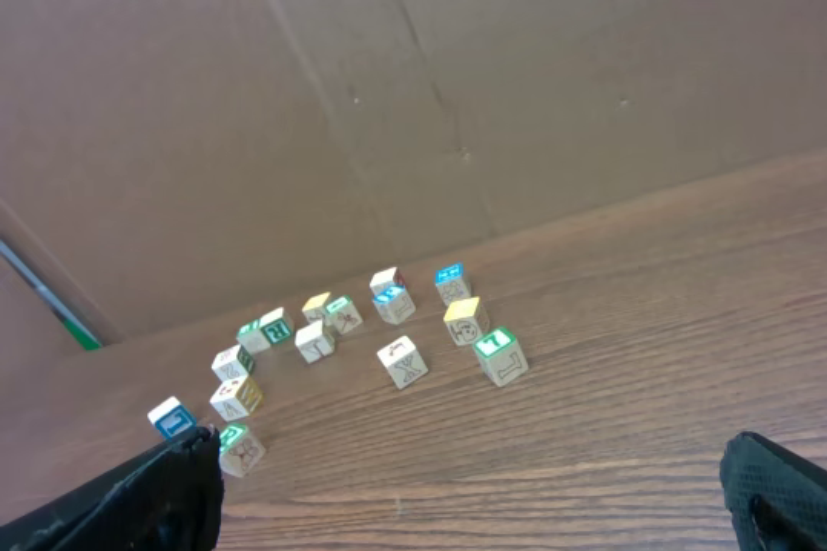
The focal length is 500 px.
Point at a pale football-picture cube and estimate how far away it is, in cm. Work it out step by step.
Location: (401, 358)
Opposite edges: (391, 344), (414, 380)
Size in the image = sqrt((414 - 391)^2 + (380 - 344)^2) = 43 px
Real size ≈ 3.8 cm
Depth = focal length * real size / size in the image = 500 * 3.8 / 43 = 44.2 cm
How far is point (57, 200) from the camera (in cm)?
75.8
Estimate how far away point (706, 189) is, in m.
0.546
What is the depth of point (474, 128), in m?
0.589
